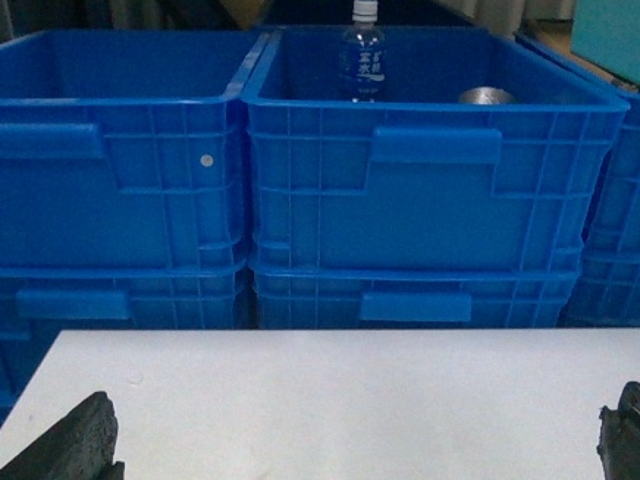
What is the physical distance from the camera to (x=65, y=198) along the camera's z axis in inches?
19.92

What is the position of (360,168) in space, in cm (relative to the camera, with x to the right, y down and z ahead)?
(3.3, -6.0, 50.4)

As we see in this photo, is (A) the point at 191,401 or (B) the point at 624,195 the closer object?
(A) the point at 191,401

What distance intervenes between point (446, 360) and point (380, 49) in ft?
1.444

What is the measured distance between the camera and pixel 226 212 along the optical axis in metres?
0.521

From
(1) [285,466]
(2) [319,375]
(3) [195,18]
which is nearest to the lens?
(1) [285,466]

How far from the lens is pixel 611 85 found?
1.825ft

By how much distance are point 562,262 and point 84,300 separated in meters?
0.441

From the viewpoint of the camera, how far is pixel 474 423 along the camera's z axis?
0.451 m

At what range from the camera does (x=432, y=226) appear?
0.532 meters

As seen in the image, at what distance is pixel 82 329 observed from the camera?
0.563 m

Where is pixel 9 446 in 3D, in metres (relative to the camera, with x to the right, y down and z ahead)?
(-0.228, 0.152, 0.423)

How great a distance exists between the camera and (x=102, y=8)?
1.090 meters

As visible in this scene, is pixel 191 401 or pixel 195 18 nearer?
pixel 191 401

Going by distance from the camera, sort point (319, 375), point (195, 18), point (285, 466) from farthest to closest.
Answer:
point (195, 18), point (319, 375), point (285, 466)

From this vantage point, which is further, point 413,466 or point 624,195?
point 624,195

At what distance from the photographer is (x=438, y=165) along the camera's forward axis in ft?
1.650

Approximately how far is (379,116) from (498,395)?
0.246 m

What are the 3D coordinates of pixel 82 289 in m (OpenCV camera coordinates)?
(-0.219, 0.046, 0.544)

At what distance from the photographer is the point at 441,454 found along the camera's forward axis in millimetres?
424

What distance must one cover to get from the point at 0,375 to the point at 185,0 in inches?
36.05

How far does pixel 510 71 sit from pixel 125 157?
509 millimetres

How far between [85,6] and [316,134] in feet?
2.618
